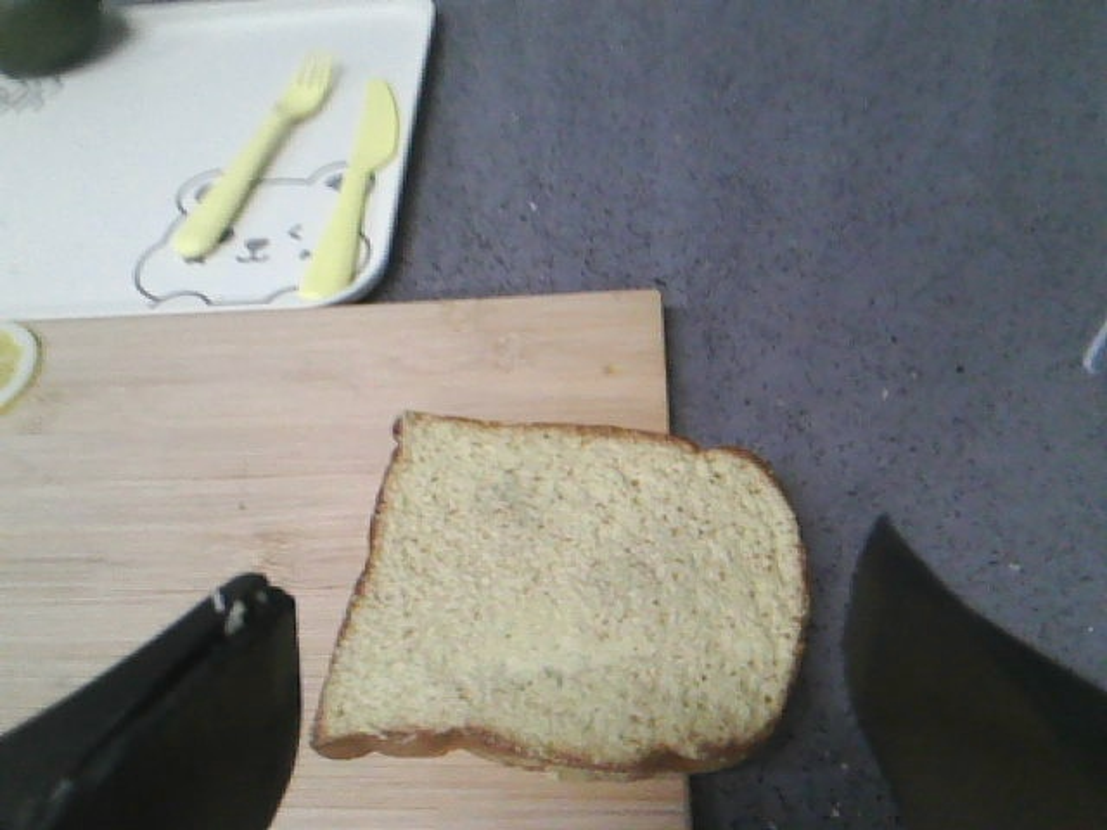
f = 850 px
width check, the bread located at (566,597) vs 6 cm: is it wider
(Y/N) Y
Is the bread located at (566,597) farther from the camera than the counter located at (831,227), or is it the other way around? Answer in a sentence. Between the bread located at (566,597) and the counter located at (831,227), the object deeper in the scene is the counter.
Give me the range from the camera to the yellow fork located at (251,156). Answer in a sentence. The camera sees the yellow fork located at (251,156) at a depth of 43.8 cm.
